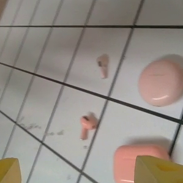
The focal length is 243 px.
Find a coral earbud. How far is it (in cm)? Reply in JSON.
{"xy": [86, 125], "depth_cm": 31.2}
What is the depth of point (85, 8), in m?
0.410
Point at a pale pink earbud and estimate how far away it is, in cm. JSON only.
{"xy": [103, 65], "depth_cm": 32.7}
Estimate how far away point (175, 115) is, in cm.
24.0
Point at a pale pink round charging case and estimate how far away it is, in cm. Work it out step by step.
Pixel: (161, 81)
Opposite edges: (144, 100), (178, 66)
Span in pixels = √((178 - 144)² + (100 - 66)²) = 48 px
Physical span ≈ 4.8 cm
Distance from the camera = focal length · physical span / span in pixels = 243 · 4.8 / 48 = 24.3 cm
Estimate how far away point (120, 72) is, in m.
0.309
